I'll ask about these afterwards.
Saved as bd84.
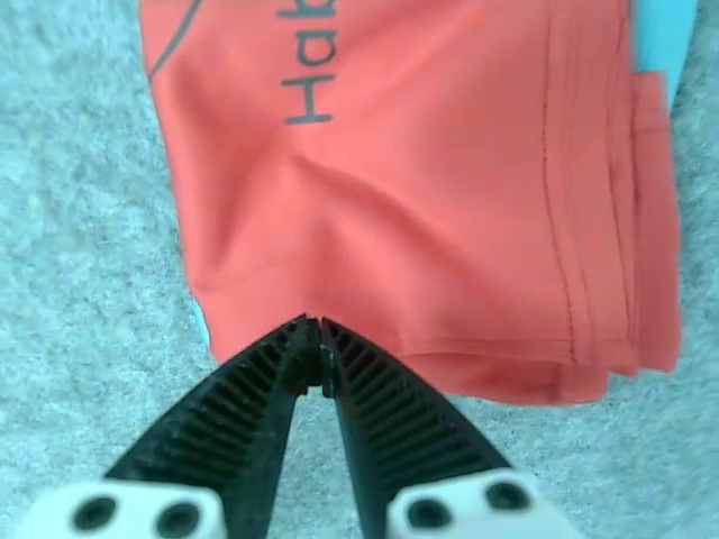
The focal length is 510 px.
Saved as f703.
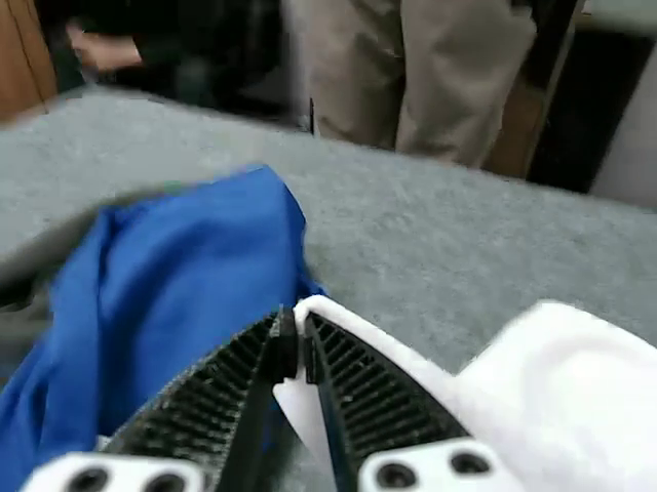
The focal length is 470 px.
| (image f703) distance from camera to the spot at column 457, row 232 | 331 mm. |
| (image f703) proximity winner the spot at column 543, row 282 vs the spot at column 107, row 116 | The spot at column 543, row 282. |
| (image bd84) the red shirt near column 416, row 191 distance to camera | 166 mm. |
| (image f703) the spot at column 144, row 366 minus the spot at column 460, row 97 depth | -419 mm. |
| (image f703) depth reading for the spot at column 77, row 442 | 170 mm. |
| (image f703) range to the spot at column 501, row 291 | 281 mm. |
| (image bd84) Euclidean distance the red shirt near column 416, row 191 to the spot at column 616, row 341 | 84 mm. |
